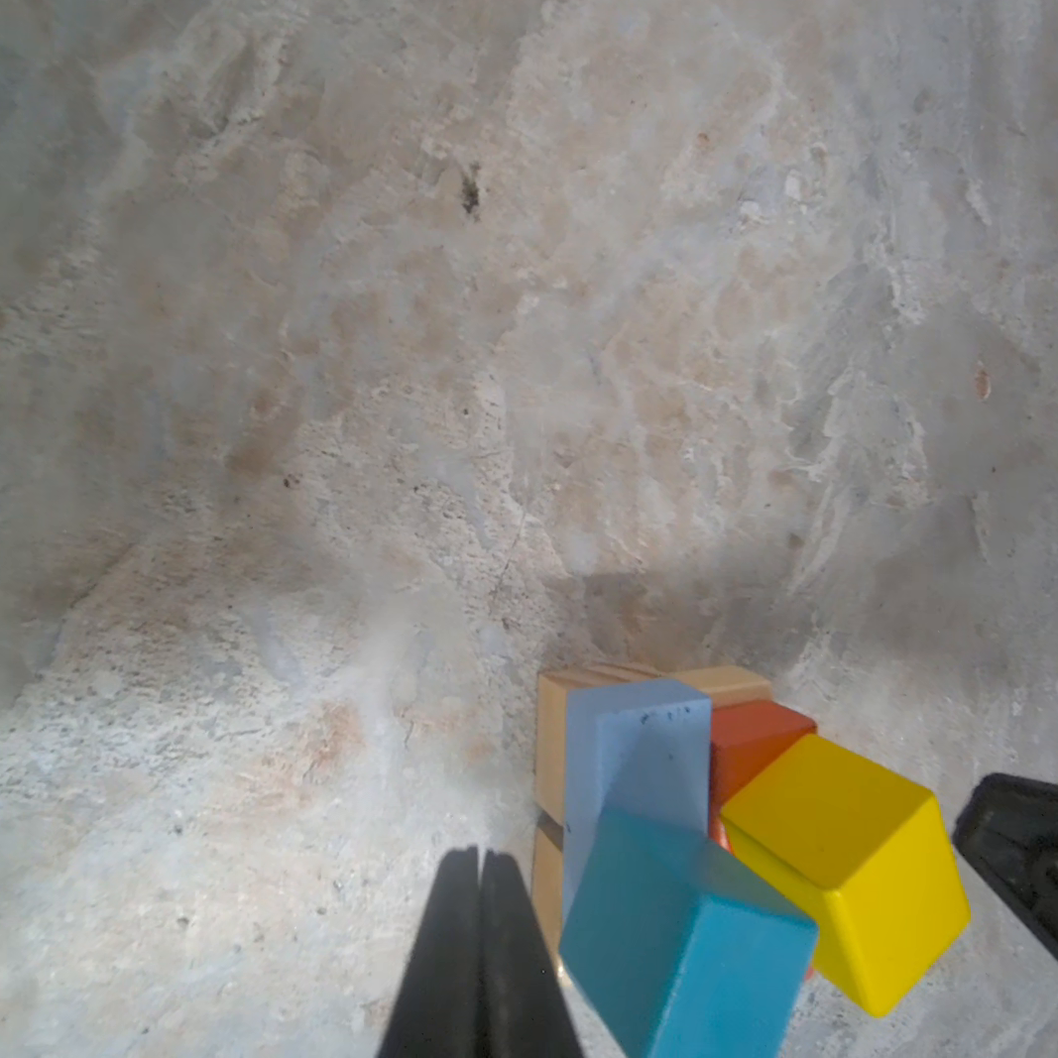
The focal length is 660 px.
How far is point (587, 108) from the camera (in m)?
0.157
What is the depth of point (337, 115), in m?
0.137
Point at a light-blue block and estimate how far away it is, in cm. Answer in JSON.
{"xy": [687, 948], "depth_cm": 11.5}
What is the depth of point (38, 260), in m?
0.120
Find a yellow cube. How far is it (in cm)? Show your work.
Location: (839, 832)
Endpoints: (803, 910), (933, 797)
Size in pixels = √((933 − 803)² + (910 − 797)²) = 172 px
Physical size ≈ 3.3 cm
Distance from the camera = focal length × physical size / size in pixels = 660 × 3.3 / 172 = 12.7 cm
